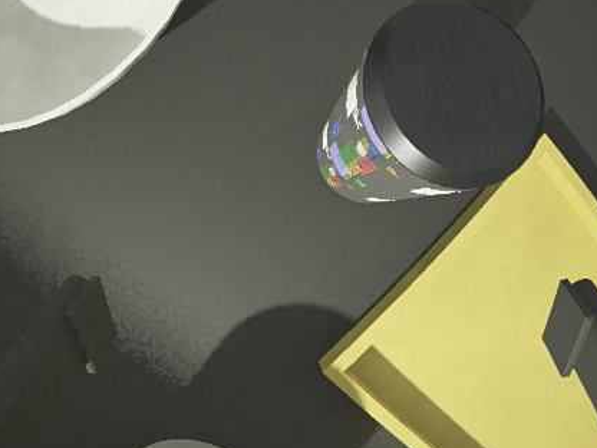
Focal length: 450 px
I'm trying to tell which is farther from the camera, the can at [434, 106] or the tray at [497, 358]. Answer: the tray
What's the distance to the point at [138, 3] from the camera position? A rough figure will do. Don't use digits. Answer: twenty-two centimetres
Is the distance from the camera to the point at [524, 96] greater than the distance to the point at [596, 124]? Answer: no
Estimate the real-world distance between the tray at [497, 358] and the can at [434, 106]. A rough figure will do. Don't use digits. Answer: nineteen centimetres
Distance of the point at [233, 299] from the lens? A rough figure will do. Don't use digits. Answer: twenty-four centimetres
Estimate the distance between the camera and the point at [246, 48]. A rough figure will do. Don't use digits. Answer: twenty-three centimetres
